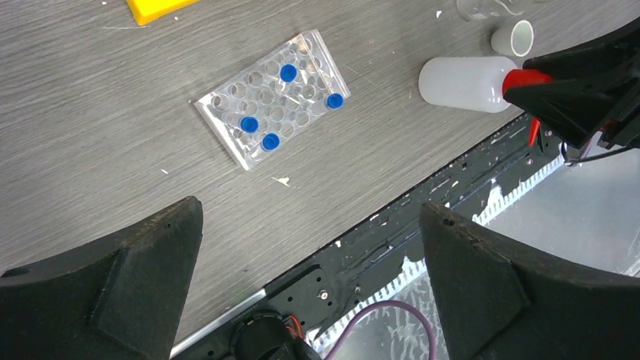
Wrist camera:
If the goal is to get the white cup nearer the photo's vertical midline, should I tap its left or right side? Right.
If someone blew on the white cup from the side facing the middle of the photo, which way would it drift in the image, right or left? Right.
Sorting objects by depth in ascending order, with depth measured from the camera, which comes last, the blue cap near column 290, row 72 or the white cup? The white cup.
